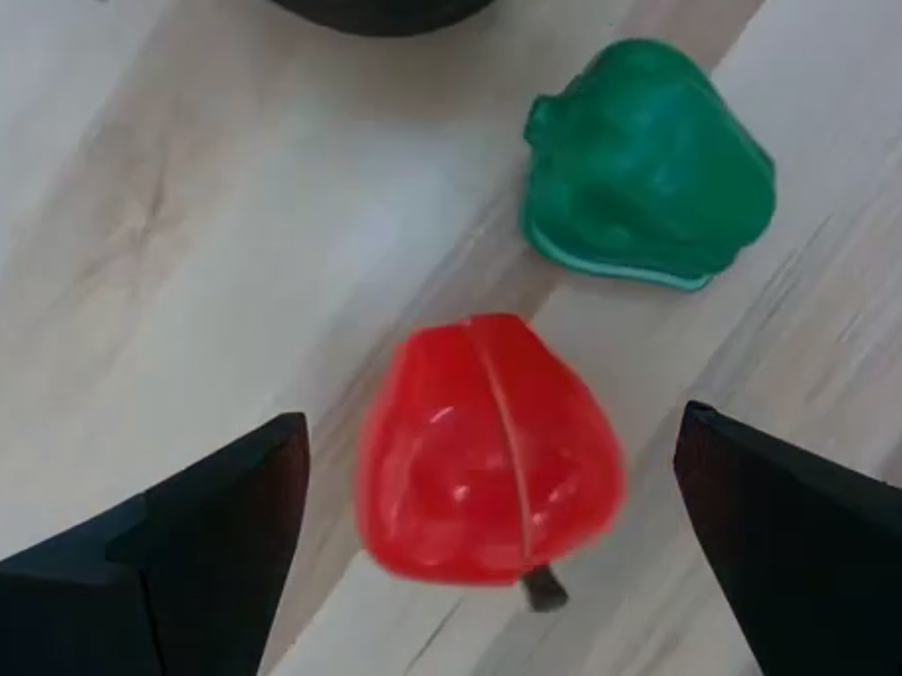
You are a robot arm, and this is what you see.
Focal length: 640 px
Hey, could you tell me where the green pepper sits relative to the gripper camera? Give me x, y, z in millimeters, with the axes defined as x right, y up, z backward.
Answer: (43, 32, -126)
